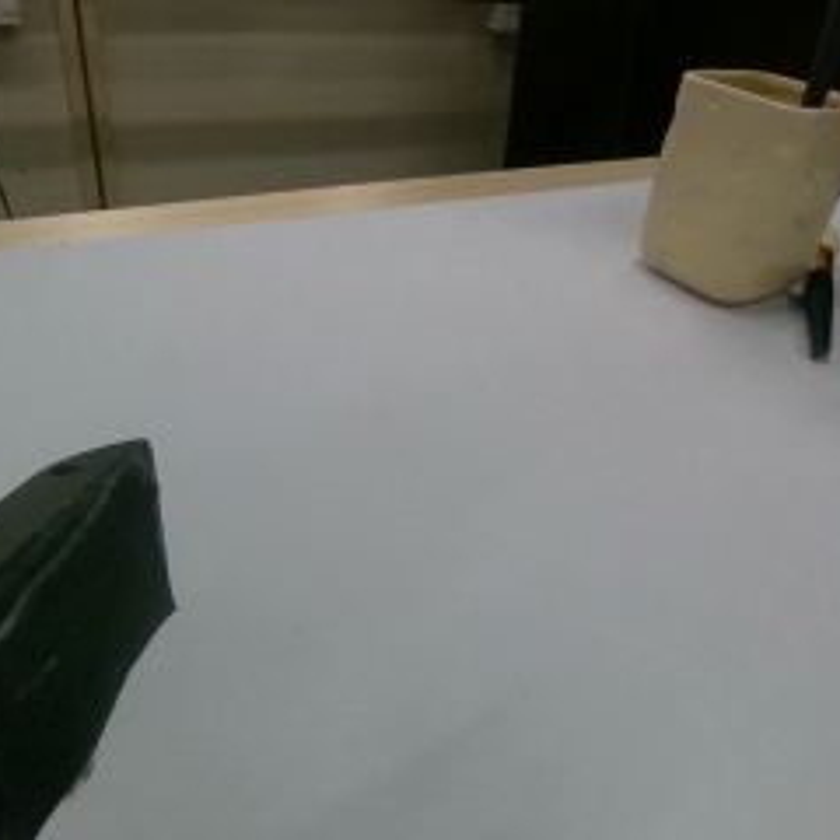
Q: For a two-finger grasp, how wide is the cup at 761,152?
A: approximately 95 mm
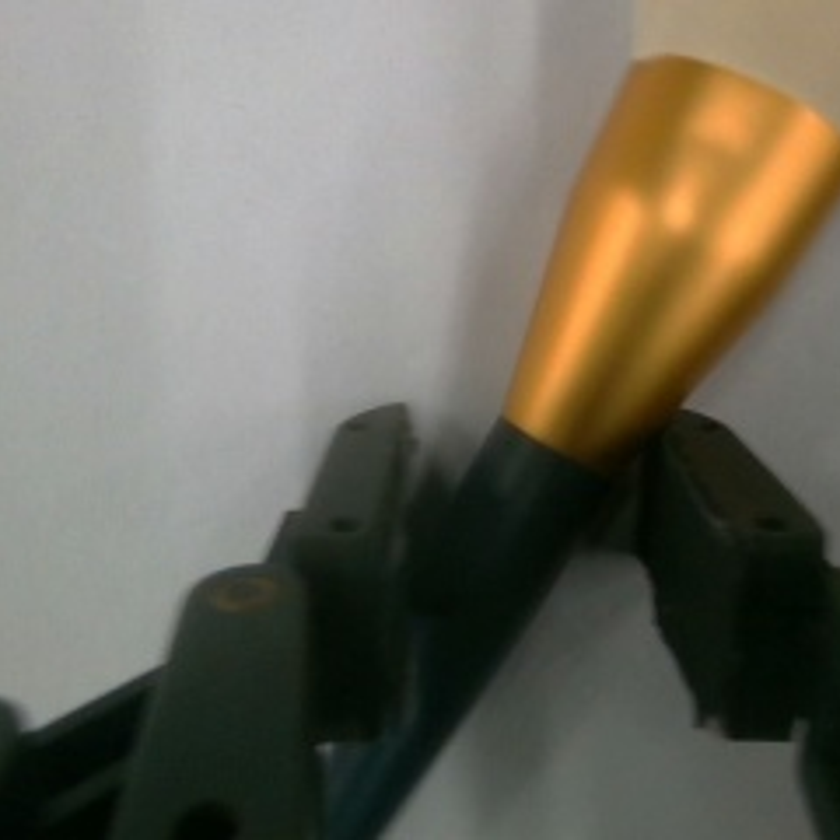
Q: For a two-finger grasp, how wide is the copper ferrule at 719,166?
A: approximately 23 mm
